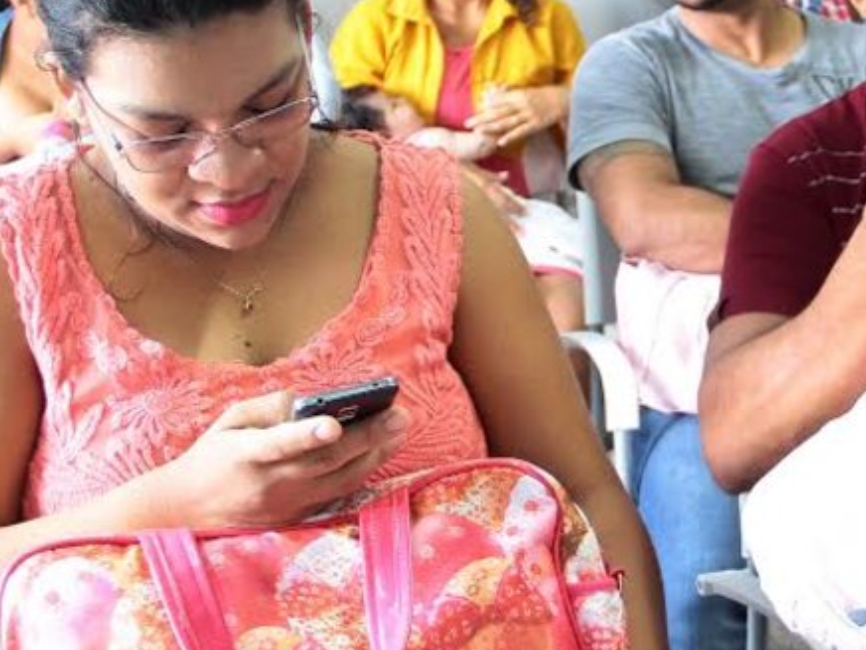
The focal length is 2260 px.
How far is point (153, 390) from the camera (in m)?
1.48
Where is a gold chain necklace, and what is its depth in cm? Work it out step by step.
Pixel: (181, 253)
Edges: (82, 162), (253, 336)
Apparent span = √((253 - 82)² + (336 - 162)²) = 244 px
True span ≈ 16.6 cm
Depth = focal length · true span / apparent span = 2260 · 16.6 / 244 = 153.8 cm
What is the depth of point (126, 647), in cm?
128.8
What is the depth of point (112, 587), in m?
1.30
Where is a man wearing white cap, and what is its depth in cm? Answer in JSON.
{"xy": [684, 193], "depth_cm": 232.7}
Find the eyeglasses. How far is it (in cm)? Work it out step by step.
Pixel: (197, 140)
Edges: (112, 146), (310, 118)
Apparent span = √((310 - 112)² + (146 - 118)²) = 200 px
True span ≈ 12.8 cm
Depth = focal length · true span / apparent span = 2260 · 12.8 / 200 = 144.6 cm
